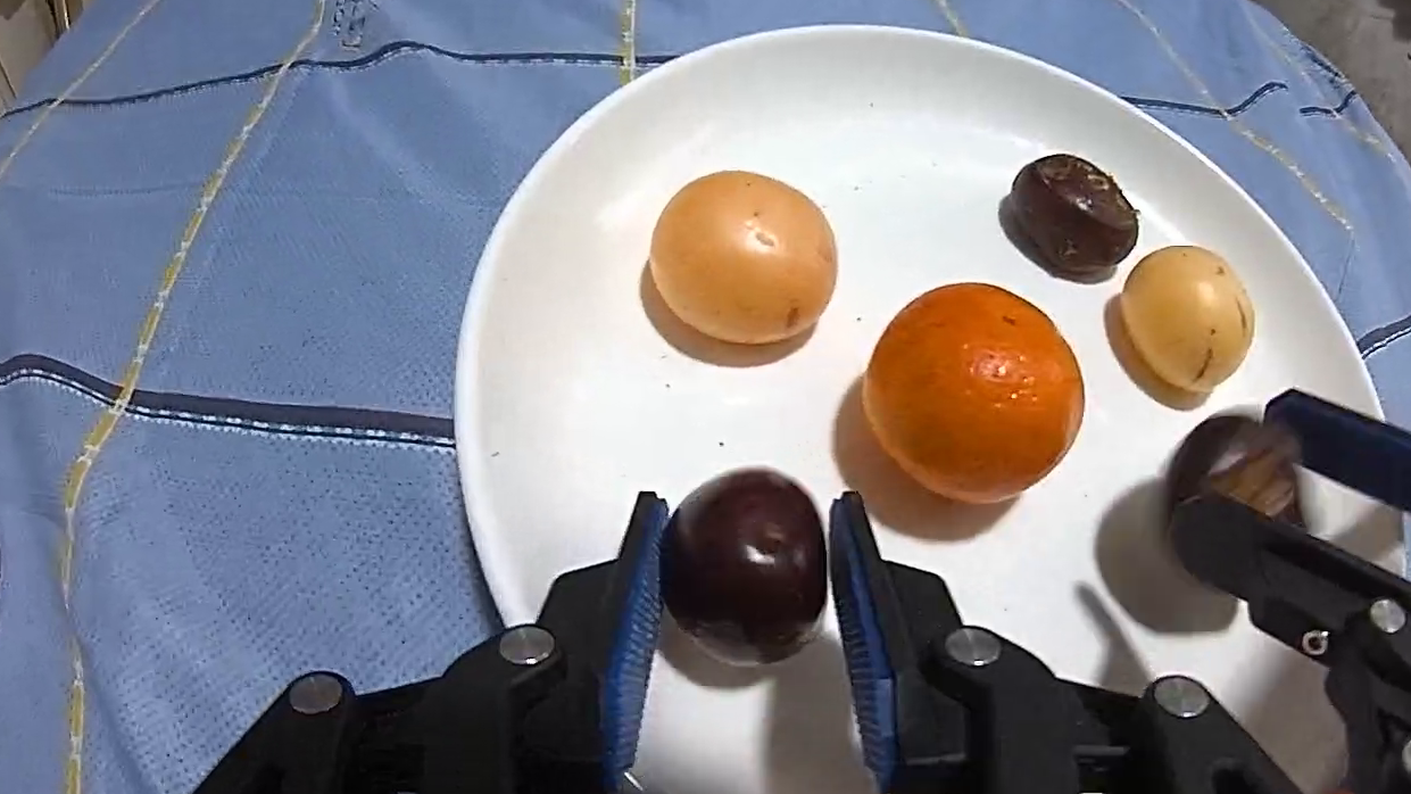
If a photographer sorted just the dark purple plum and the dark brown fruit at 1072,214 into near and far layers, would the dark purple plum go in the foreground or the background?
the foreground
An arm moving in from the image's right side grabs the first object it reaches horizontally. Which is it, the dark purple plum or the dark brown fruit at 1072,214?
the dark brown fruit
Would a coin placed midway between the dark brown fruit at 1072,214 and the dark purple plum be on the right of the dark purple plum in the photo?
yes
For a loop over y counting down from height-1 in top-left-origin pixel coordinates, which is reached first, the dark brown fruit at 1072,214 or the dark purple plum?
the dark purple plum
